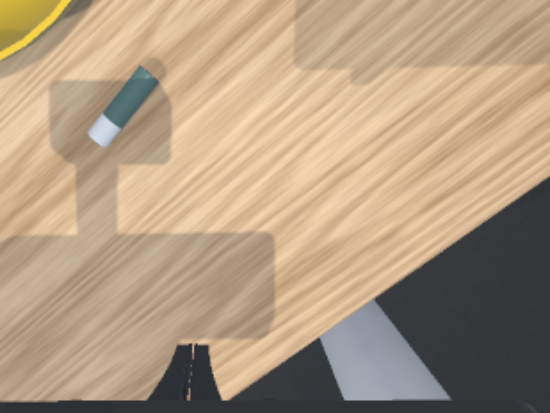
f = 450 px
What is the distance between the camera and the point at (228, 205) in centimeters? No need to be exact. 28cm
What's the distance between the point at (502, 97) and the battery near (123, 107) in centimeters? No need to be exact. 22cm
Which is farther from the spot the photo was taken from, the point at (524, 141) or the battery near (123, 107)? The point at (524, 141)
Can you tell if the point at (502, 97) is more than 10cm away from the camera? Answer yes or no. Yes
